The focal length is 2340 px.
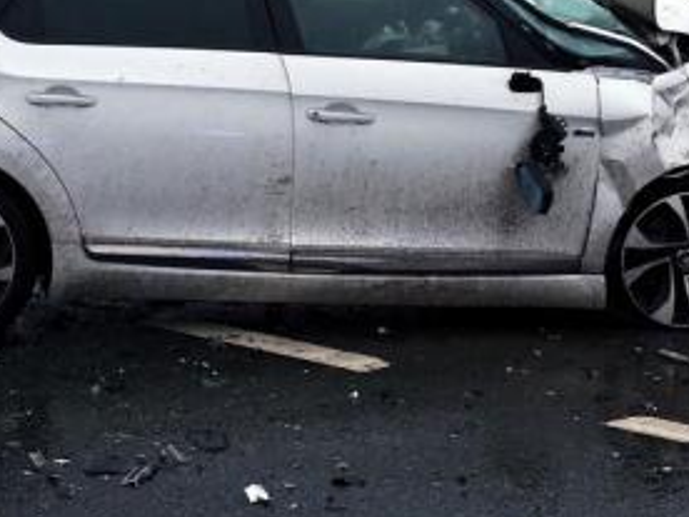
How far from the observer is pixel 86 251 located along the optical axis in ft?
30.0

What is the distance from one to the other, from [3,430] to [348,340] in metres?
1.81

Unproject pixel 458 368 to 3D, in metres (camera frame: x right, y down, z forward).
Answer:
(0.44, 0.42, 8.98)

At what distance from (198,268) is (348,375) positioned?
2.52ft

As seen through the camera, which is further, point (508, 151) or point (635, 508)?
point (508, 151)

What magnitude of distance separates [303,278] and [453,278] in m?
0.60

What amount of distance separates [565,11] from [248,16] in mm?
1396

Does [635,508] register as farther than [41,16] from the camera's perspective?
No

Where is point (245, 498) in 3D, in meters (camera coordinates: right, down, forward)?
(-0.31, 0.75, 7.35)

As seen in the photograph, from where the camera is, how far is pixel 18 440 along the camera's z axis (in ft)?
26.1

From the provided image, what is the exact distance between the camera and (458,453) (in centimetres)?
787

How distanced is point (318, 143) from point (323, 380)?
3.19 ft

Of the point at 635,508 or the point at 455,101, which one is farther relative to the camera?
the point at 455,101

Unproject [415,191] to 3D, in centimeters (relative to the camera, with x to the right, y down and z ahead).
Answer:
(28, -26, 919)

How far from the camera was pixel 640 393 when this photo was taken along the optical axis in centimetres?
867

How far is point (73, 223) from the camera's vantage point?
9101 mm

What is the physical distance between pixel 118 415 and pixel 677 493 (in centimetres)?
204

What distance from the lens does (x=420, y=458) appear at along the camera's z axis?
7.80 meters

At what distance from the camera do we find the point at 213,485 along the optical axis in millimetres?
7482

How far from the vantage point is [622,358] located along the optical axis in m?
9.15

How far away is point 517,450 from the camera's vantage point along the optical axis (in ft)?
26.0
